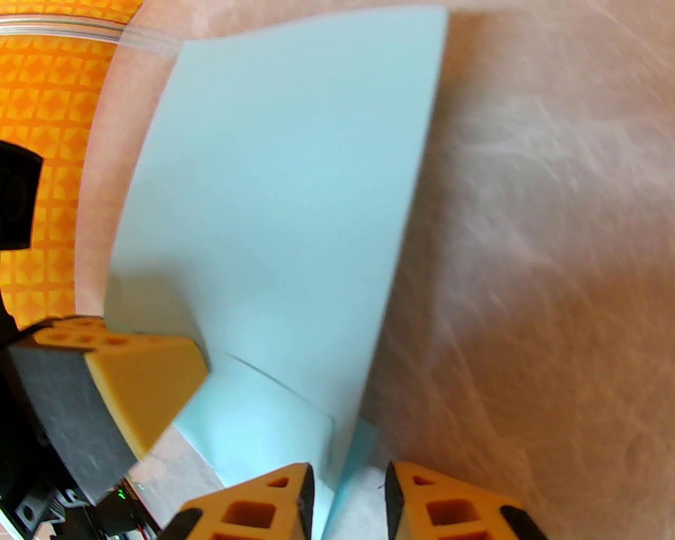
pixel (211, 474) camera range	16 cm
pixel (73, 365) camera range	7 cm
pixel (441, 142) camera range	8 cm
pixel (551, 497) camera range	6 cm
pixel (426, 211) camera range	8 cm
